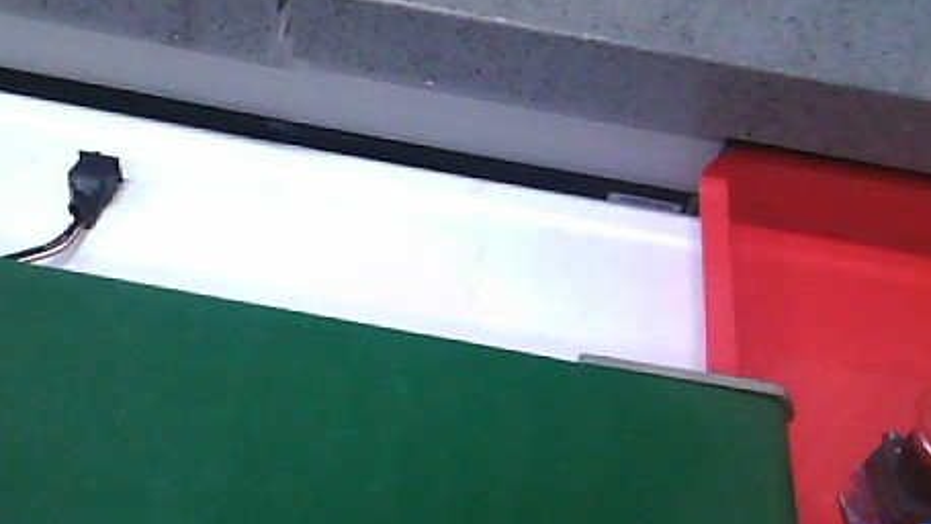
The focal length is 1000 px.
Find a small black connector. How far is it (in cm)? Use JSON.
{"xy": [97, 175], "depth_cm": 49.3}
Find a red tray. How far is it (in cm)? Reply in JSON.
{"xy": [862, 285], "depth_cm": 50.4}
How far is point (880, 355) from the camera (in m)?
0.48
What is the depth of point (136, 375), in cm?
34.7
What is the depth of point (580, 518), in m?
0.33
